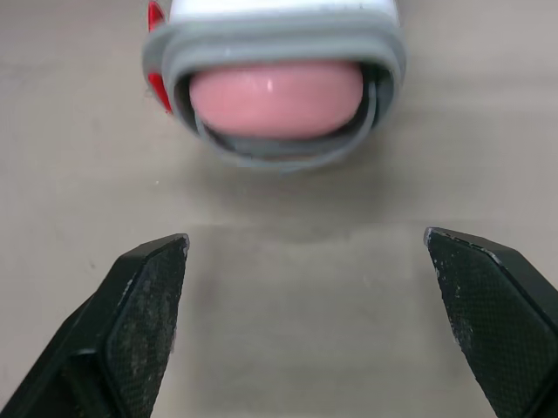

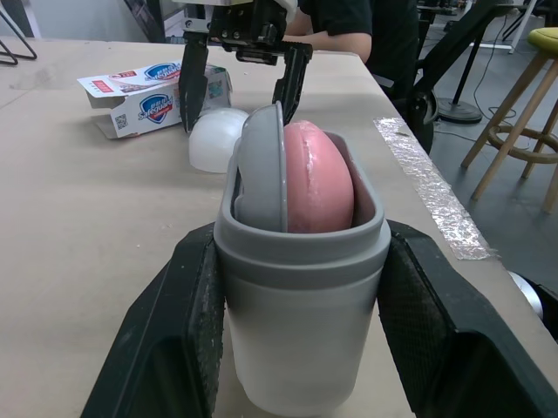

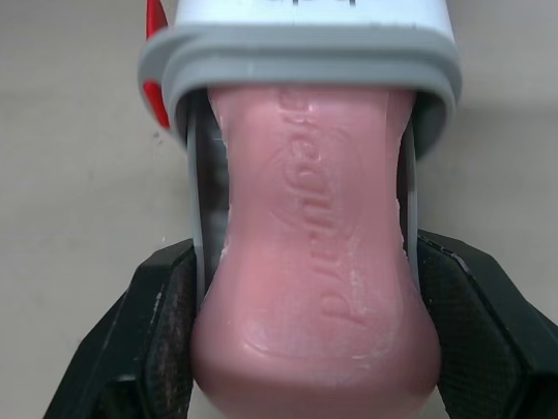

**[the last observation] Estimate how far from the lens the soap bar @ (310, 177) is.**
7.4 cm

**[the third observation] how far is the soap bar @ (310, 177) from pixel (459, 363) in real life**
4.4 cm

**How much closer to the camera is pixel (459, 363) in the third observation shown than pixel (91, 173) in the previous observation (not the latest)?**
16.5 cm

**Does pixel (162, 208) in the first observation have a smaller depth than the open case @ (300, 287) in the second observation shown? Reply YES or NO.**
NO

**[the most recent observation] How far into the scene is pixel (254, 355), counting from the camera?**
6.9 cm

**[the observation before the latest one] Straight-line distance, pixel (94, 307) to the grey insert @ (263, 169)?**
12.7 cm

